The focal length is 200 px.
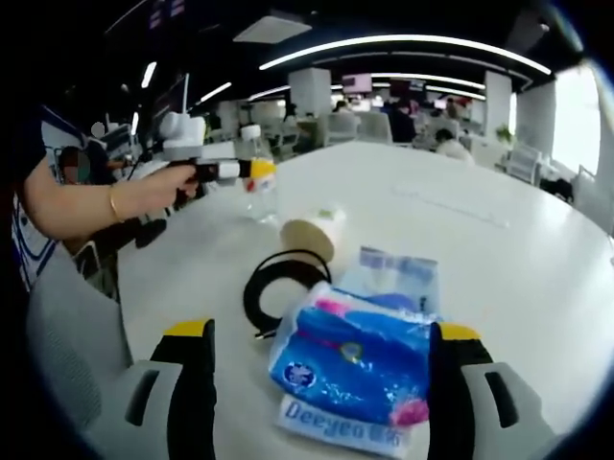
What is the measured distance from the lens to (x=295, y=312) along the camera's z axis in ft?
0.42

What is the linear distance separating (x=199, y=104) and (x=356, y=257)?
21.764 feet

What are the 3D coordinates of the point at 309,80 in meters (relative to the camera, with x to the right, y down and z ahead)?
(-0.235, -4.312, 4.480)

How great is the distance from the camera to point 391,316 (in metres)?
0.16

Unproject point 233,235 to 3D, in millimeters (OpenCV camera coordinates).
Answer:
(-151, 2, 344)

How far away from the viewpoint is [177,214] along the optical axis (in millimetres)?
456

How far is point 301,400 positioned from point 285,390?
0.01 meters

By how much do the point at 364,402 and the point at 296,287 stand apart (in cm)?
15.5

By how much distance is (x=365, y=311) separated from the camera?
167 millimetres

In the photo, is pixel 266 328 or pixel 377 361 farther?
pixel 266 328

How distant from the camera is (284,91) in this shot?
4.77 metres

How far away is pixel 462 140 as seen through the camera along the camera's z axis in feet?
6.82

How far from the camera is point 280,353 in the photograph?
0.404 feet

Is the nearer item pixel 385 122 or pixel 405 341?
pixel 405 341

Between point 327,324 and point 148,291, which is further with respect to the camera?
point 148,291

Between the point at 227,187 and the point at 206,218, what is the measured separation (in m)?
0.20

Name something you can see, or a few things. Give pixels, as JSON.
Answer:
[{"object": "coiled black cable", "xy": [278, 287]}]

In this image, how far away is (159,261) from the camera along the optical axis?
29.4cm
